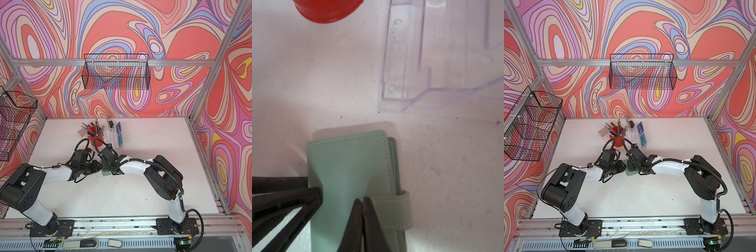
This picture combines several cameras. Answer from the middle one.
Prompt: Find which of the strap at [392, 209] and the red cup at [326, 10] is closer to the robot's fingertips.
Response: The strap.

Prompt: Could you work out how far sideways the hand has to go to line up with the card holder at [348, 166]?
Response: 0.3 in to the left.

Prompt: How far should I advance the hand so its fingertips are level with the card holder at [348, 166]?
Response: About 1.0 in.

